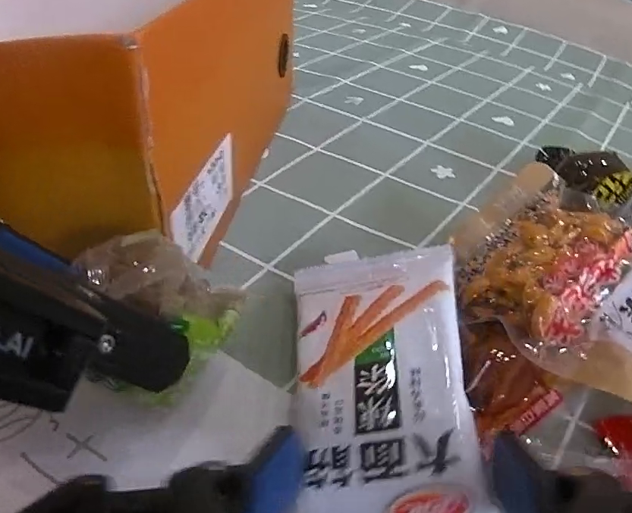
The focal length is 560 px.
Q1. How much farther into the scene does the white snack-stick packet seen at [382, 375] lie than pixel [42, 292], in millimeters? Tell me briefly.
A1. It's 65 mm deeper.

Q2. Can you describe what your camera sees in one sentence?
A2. An orange box and several packaged snacks sit on a grey-green cloth with a white grid pattern, with dark gripper parts in the foreground and a black robot arm part at the left.

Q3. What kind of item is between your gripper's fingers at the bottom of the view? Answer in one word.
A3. Packet

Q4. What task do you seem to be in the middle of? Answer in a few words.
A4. Picking up packaged snacks

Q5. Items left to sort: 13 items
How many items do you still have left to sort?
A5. I have 13 items left to sort.

